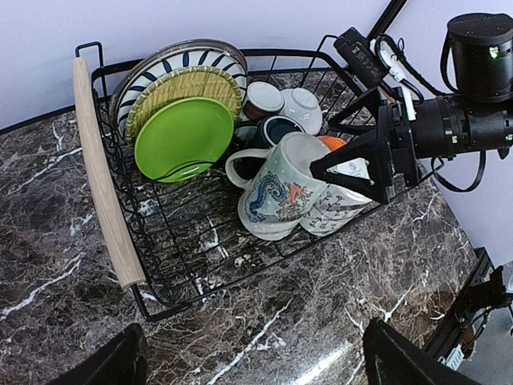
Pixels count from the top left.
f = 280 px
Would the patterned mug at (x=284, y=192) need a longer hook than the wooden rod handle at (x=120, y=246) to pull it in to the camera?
Yes
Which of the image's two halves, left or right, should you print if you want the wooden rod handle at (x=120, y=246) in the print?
Left
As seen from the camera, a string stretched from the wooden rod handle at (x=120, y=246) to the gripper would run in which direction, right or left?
Right
